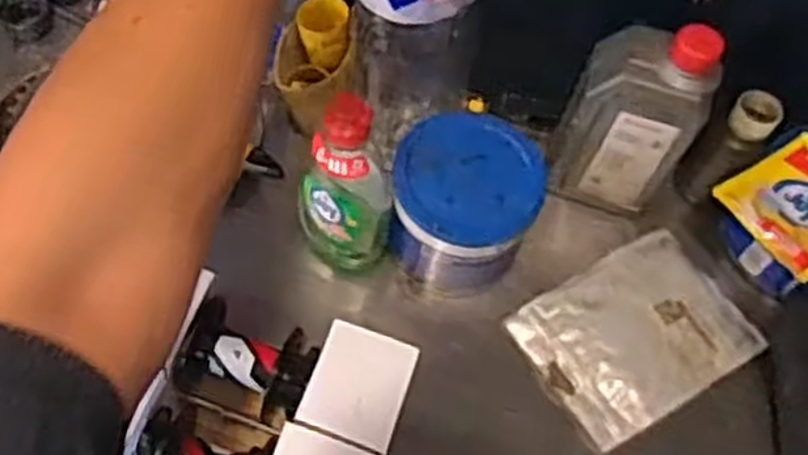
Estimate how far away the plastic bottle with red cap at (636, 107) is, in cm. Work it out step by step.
Edge pixels: (694, 23), (612, 212)
Real size ≈ 14.9 cm
Size in pixels = √((694 - 612)² + (212 - 23)²) = 206 px
Focal length ≈ 940 px
Distance from the camera = focal length × real size / size in pixels = 940 × 14.9 / 206 = 68.0 cm
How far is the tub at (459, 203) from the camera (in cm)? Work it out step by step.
Edge pixels: (465, 110), (465, 295)
Real size ≈ 13.3 cm
Size in pixels = 295 - 110 = 185 px
Distance from the camera = focal length × real size / size in pixels = 940 × 13.3 / 185 = 67.6 cm
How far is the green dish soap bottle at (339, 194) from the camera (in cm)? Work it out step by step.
Edge pixels: (344, 91), (344, 274)
Real size ≈ 12.9 cm
Size in pixels = 274 - 91 = 183 px
Distance from the camera = focal length × real size / size in pixels = 940 × 12.9 / 183 = 66.3 cm
